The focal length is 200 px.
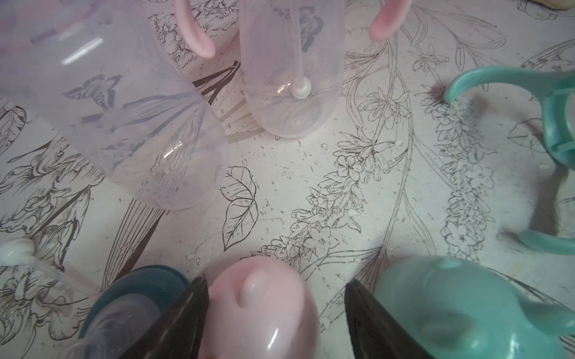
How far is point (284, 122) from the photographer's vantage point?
188mm

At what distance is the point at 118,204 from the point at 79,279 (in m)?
0.055

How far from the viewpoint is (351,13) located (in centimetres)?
25.8

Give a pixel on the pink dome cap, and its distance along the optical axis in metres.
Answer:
(261, 313), 0.086 metres

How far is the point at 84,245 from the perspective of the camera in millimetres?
158

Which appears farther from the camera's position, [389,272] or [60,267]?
[60,267]

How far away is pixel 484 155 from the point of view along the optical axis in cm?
16.3

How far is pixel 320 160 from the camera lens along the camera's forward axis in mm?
174

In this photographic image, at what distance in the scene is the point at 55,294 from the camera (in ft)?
0.475

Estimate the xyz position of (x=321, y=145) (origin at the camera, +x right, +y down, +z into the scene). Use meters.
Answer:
(0.039, -0.026, 0.180)

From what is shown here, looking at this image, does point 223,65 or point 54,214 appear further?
point 223,65

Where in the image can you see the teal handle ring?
[560, 124]

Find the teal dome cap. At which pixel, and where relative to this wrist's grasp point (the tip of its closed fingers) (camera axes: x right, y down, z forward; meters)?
(451, 310), offset (0.074, 0.003, -0.009)

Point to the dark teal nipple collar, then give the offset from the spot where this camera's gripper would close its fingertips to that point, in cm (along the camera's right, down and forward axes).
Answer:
(137, 289), offset (-8.3, 1.2, 2.4)

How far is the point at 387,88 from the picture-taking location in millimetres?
201

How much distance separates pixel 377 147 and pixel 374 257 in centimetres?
8.6

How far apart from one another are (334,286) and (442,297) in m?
0.059

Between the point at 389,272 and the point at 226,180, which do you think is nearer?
the point at 389,272

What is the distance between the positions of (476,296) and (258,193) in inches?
5.23

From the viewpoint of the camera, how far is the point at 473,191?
0.500 ft

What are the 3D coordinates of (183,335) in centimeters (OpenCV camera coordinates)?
(-3.3, 5.2, 7.0)
